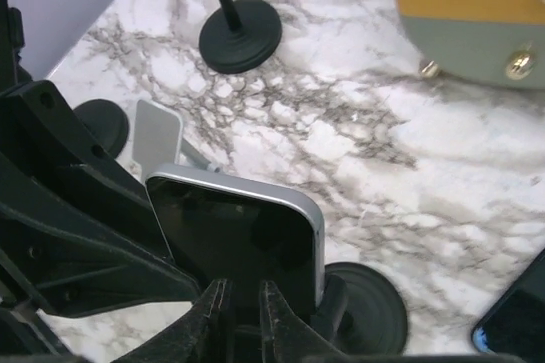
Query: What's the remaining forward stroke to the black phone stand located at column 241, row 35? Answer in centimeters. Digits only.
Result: 43.4
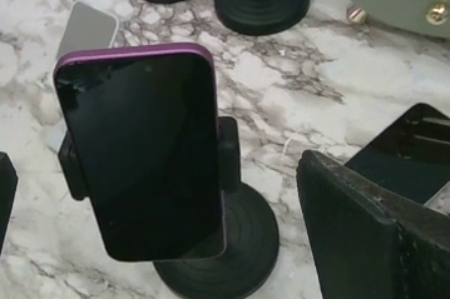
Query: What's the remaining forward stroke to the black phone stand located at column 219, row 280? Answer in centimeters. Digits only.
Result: 6.2
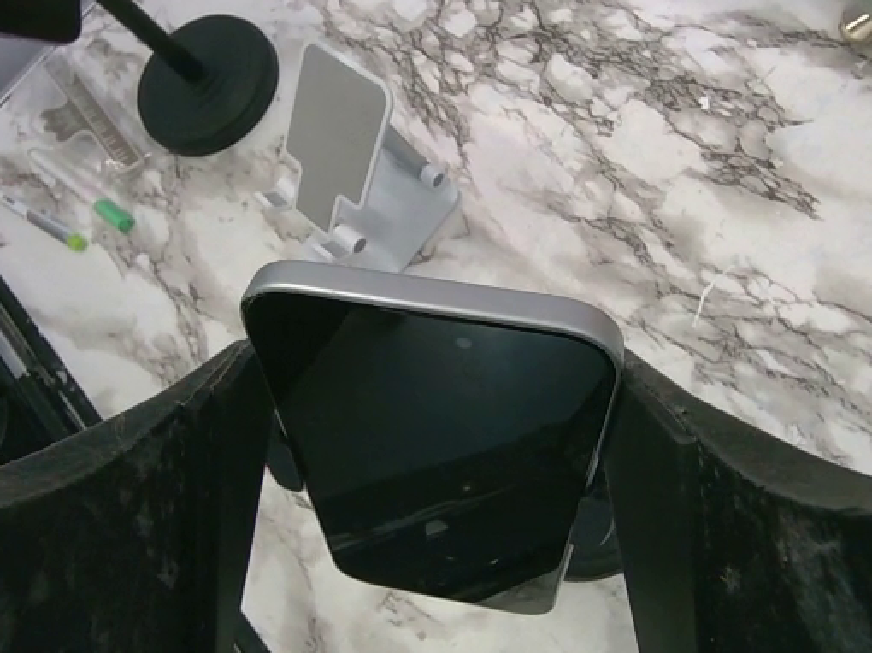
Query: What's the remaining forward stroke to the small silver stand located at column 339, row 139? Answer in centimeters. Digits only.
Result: 18.7
